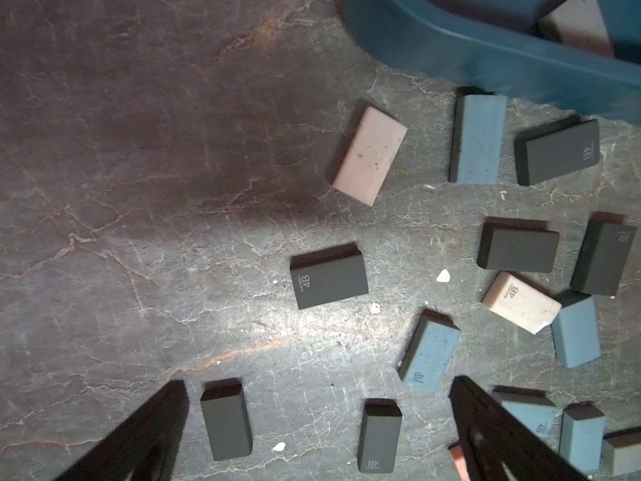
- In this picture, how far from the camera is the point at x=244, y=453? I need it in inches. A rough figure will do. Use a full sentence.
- The point at x=244, y=453 is at a depth of 7 in.
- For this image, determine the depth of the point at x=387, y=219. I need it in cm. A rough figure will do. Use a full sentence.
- The range from the camera to the point at x=387, y=219 is 17 cm.
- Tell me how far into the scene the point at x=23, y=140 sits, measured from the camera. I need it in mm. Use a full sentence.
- The point at x=23, y=140 is at a depth of 141 mm.
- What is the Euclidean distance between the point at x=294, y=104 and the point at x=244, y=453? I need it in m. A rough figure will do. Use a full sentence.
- A straight line from the point at x=294, y=104 to the point at x=244, y=453 would be 0.21 m long.
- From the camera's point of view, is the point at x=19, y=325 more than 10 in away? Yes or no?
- No
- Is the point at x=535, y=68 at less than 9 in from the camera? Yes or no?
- Yes
